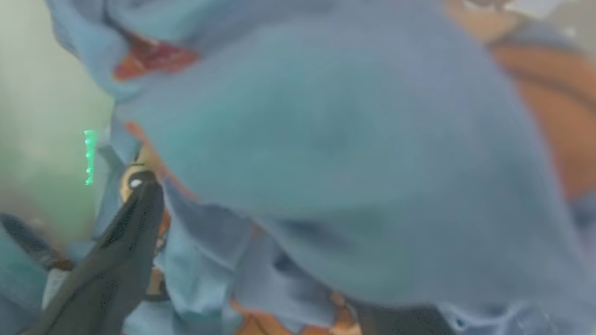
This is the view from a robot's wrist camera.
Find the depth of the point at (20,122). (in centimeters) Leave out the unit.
12.0
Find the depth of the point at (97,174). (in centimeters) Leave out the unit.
13.9
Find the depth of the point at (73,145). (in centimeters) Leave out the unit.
13.1
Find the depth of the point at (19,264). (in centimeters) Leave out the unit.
11.7
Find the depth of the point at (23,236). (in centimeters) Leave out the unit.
12.4
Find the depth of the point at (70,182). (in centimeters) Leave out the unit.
13.5
